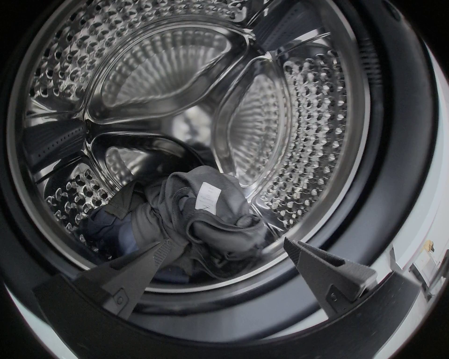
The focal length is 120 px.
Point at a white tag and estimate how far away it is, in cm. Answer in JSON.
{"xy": [208, 198], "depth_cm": 12.3}
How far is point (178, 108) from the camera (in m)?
0.20
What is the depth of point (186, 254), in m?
0.12
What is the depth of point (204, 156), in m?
0.25
